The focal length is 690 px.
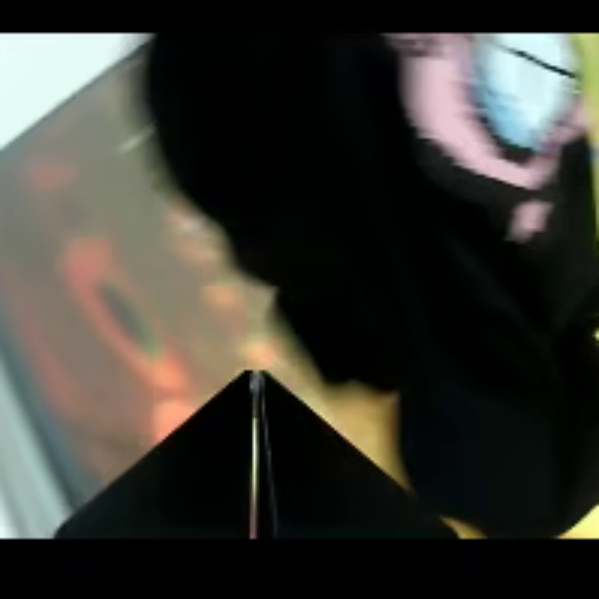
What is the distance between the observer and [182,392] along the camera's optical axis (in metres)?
0.60

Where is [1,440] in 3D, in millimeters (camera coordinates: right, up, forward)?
(-287, -136, 643)

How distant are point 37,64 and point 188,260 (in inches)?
16.96

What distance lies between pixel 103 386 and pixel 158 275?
130 mm

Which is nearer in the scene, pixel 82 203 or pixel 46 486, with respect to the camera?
pixel 46 486

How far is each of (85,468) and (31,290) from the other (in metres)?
0.26

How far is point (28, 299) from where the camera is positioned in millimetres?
753

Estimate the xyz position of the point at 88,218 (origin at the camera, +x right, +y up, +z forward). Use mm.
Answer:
(-248, 96, 801)

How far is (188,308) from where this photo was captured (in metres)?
0.66

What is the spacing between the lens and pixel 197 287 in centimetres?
66.9

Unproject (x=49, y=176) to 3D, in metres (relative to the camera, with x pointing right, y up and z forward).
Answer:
(-0.325, 0.161, 0.884)

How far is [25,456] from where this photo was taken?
24.50 inches

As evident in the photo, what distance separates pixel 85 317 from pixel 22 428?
0.424ft

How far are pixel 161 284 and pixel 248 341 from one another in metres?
0.14

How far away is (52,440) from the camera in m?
0.62

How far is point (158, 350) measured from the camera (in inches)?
25.19

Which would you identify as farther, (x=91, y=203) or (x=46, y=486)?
(x=91, y=203)

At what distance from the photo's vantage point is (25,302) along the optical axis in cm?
75.2

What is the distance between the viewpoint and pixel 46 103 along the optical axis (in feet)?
3.15

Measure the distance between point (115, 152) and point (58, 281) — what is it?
20.0 cm
